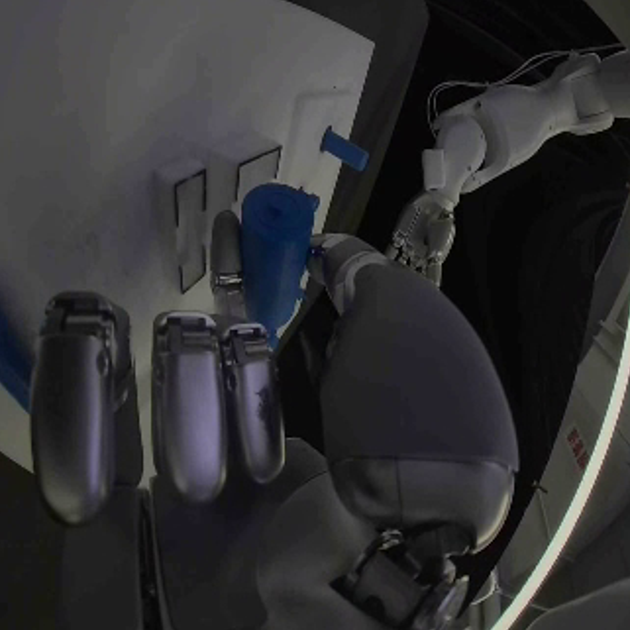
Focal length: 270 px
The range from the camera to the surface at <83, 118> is 53mm.
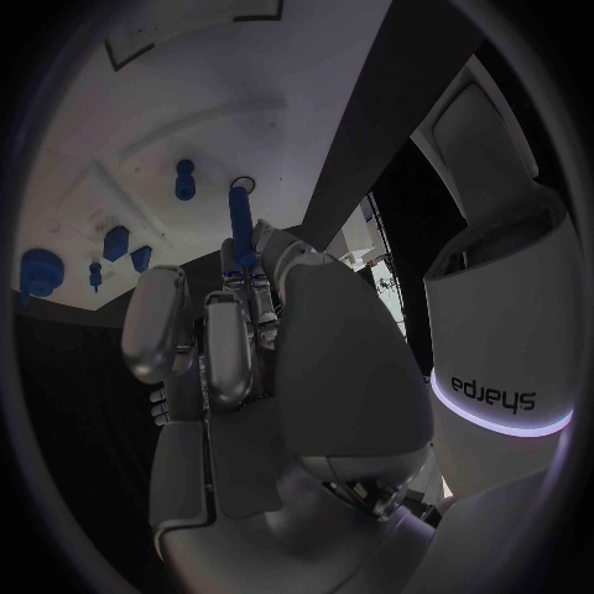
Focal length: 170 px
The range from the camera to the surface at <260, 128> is 87mm.
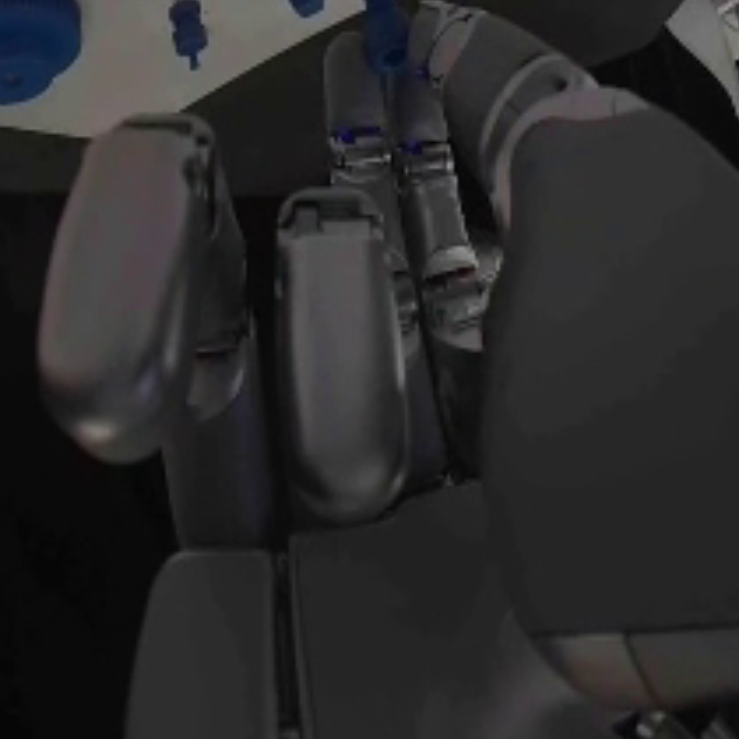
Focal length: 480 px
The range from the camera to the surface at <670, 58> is 1048mm.
